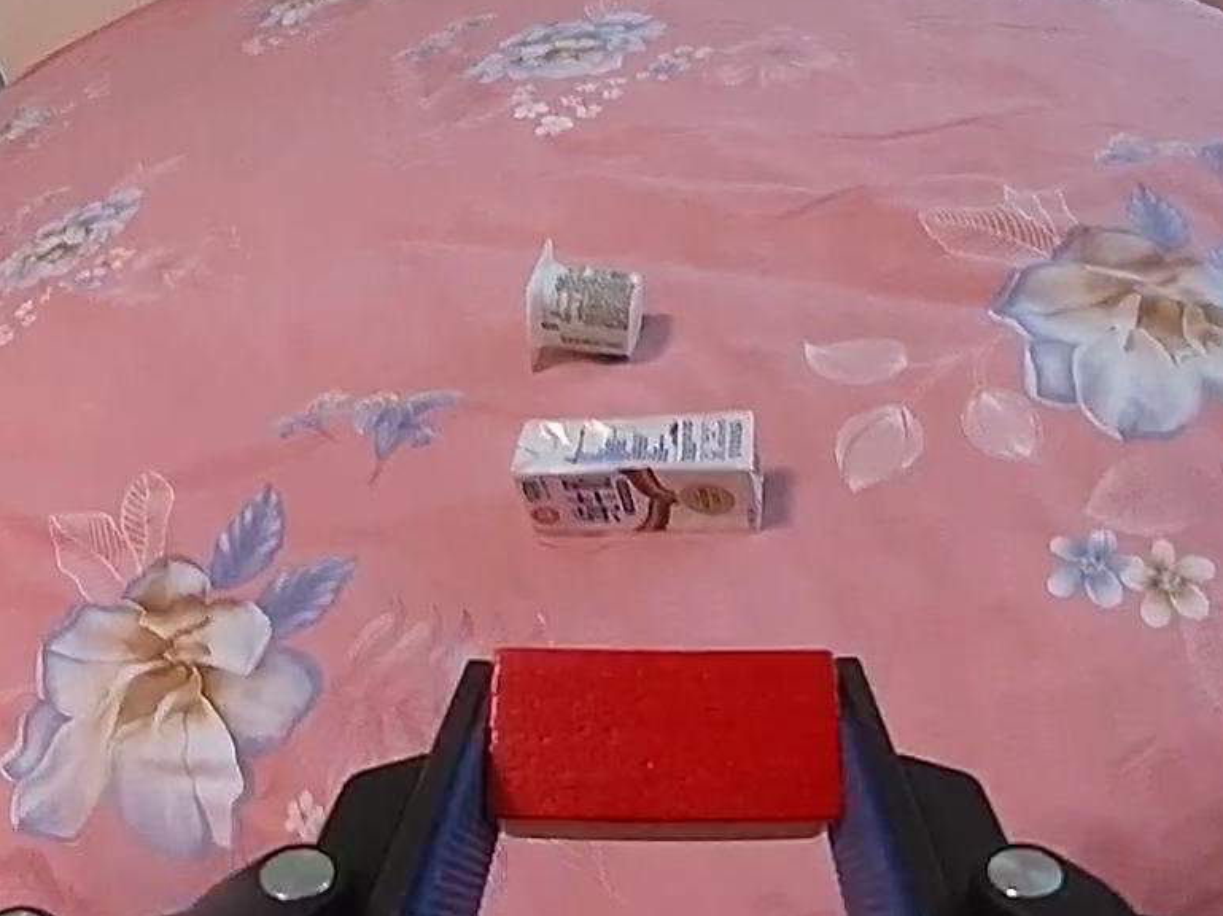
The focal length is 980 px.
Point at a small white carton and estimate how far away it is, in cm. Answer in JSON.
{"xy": [590, 302], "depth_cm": 56.7}
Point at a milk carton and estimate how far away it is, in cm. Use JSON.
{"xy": [638, 477], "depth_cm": 47.0}
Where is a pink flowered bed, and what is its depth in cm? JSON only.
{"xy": [821, 159], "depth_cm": 72.4}
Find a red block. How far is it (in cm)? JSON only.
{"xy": [665, 740], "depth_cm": 10.4}
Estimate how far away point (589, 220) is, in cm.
71.9
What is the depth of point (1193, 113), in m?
0.701
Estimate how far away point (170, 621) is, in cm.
49.4
